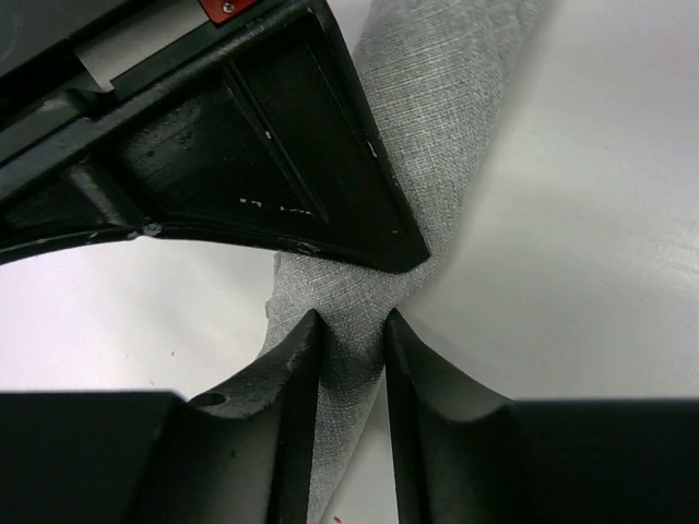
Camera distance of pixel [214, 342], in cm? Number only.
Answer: 22.6
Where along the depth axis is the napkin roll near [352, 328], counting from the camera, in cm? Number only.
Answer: 13.8
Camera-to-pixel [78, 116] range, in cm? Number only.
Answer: 8.2
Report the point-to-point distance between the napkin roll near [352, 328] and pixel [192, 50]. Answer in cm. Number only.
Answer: 8.8
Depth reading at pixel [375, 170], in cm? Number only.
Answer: 11.6
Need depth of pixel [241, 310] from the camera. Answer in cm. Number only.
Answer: 21.5
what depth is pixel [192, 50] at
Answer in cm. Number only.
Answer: 8.7
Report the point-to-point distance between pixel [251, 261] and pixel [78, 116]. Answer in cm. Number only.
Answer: 13.4
